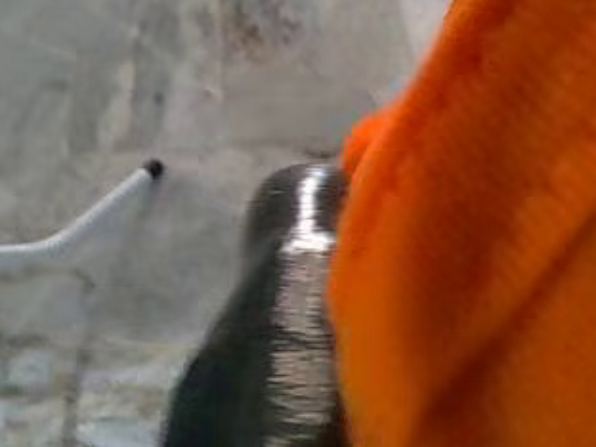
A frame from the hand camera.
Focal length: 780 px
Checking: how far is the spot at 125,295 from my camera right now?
~107.3 centimeters.
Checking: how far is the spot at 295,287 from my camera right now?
~6.4 centimeters.
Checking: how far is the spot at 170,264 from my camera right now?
~106.3 centimeters.
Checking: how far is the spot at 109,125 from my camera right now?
~124.4 centimeters.
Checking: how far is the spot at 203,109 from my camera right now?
~117.5 centimeters.
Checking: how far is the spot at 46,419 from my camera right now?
~103.6 centimeters.
